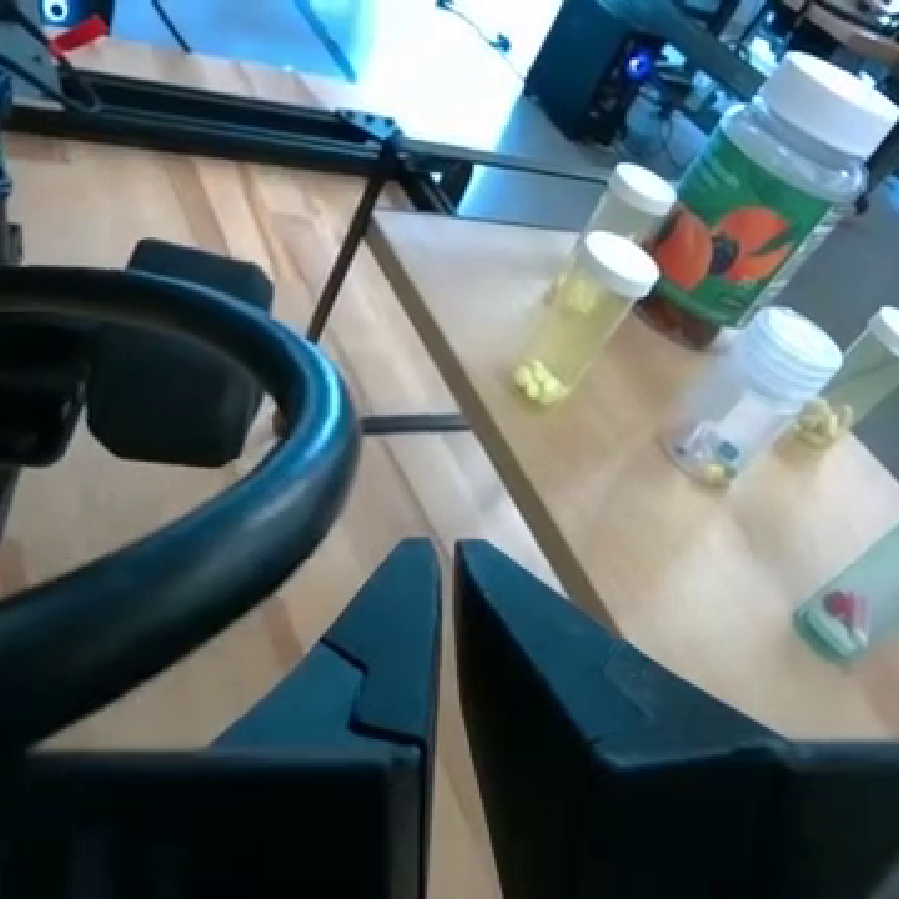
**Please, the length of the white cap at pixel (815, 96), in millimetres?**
roughly 49 millimetres

